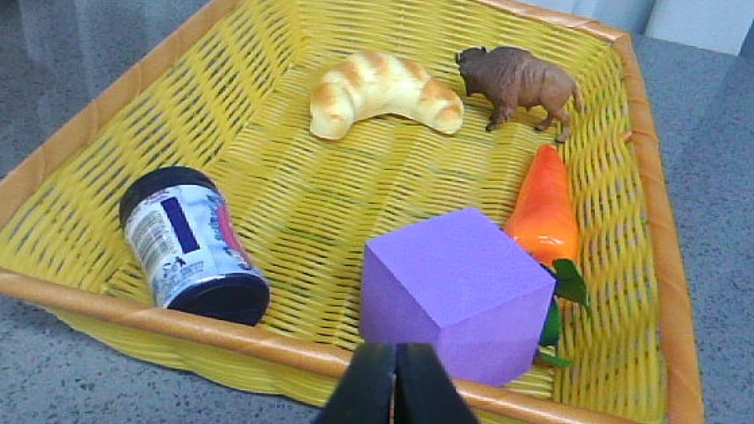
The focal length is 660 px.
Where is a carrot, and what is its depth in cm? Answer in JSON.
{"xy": [542, 224], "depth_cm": 34.6}
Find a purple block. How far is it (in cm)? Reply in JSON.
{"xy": [449, 282], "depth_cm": 27.6}
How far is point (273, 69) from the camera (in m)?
0.483
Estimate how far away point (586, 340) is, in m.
0.316
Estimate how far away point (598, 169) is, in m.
0.416
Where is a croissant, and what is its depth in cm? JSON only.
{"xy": [372, 84], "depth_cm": 45.3}
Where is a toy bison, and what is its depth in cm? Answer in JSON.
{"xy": [513, 77], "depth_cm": 45.8}
